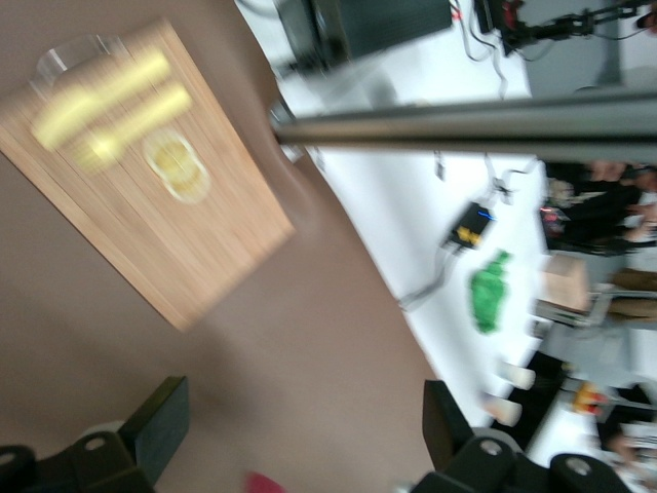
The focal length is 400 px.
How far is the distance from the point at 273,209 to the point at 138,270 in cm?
21.9

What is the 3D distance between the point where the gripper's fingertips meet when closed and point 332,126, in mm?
395

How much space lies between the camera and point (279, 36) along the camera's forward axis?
23.27 inches

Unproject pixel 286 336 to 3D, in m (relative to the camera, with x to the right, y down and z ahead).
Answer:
(-0.080, 0.153, 0.712)

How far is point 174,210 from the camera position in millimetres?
532

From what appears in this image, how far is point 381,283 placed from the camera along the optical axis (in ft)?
2.78

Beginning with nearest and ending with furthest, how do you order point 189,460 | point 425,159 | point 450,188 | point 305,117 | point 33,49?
point 33,49 → point 305,117 → point 189,460 → point 425,159 → point 450,188

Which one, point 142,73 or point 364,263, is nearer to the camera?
point 142,73

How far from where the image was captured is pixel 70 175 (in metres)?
0.45

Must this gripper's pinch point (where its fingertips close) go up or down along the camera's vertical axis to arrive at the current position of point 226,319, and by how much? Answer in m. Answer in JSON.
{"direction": "down", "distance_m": 0.047}

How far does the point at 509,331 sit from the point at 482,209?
0.49 m

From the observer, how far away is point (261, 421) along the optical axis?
709 millimetres

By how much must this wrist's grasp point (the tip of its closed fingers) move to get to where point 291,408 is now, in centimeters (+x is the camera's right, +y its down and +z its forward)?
(-6.6, 23.5, 58.5)

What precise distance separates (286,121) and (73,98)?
0.886 feet

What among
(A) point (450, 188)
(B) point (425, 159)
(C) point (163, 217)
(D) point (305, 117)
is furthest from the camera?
(A) point (450, 188)

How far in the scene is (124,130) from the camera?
1.547 feet

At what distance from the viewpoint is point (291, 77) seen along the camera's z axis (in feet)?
2.02

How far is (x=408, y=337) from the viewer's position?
3.093 ft

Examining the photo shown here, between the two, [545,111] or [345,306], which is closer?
[545,111]

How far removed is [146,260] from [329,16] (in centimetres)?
40.6

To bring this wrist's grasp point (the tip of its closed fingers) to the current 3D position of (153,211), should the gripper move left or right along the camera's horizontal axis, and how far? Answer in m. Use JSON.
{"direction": "left", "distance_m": 0.221}

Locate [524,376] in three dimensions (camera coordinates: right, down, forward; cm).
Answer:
(60.8, 39.6, 124.9)

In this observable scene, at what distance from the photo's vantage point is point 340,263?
76.1 cm

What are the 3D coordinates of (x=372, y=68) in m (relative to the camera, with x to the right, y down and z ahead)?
(0.073, -0.329, 0.715)

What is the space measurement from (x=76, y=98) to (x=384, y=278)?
620mm

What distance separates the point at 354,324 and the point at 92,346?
472 mm

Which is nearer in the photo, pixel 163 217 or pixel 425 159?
pixel 163 217
